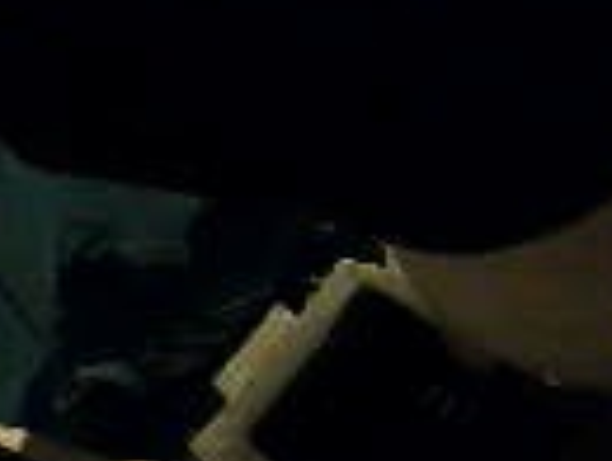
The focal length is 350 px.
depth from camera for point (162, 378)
The depth is 0.181 metres.
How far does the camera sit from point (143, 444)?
It's about 0.166 metres away.
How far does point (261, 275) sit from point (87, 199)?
Straight line: 0.110 metres.
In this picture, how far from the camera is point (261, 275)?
Around 0.205 metres.
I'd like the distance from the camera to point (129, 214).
Close to 0.186 metres.
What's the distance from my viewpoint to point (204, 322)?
Estimated at 0.199 metres.
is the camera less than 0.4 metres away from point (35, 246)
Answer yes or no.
yes
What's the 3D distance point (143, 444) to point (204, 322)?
About 0.083 metres apart.
